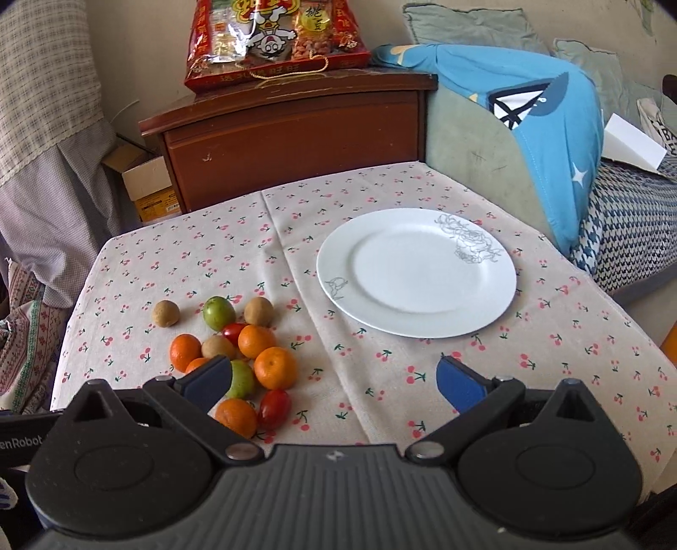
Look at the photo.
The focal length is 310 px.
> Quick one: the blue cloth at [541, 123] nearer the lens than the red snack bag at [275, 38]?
Yes.
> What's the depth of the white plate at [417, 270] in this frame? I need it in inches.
12.2
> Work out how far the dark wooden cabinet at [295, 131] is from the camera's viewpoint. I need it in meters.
0.455
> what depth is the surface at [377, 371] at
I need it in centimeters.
23.3
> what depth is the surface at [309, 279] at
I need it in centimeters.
31.9
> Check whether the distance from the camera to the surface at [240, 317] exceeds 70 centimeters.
No.
